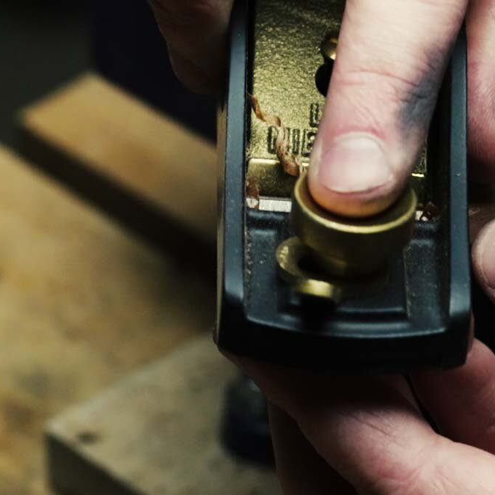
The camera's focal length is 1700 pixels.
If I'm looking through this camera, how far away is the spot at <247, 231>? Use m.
0.339
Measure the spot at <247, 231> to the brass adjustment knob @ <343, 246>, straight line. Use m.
0.032
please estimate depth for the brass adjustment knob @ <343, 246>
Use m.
0.314
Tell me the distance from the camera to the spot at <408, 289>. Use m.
0.334
